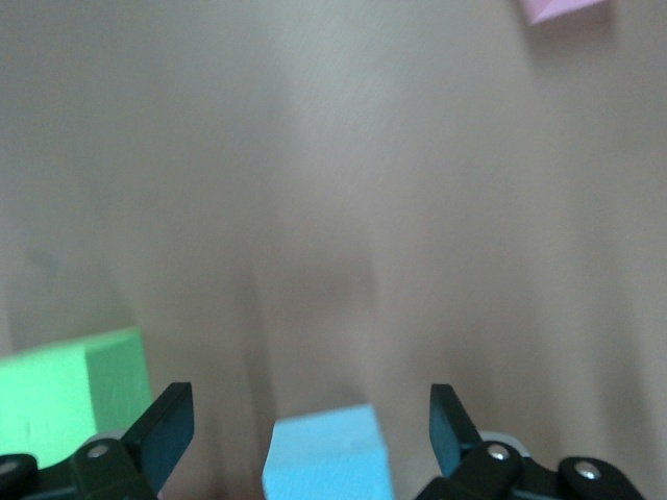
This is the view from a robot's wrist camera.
Suppose a light puff of air blows the green block at pixel (68, 391) slightly toward the camera's left. Do the green block at pixel (68, 391) and the light blue block at pixel (327, 455) end up further apart or closer together? Further apart
Does nudging the green block at pixel (68, 391) toward the right edge of the picture mean closing in on the light blue block at pixel (327, 455) sideways? Yes
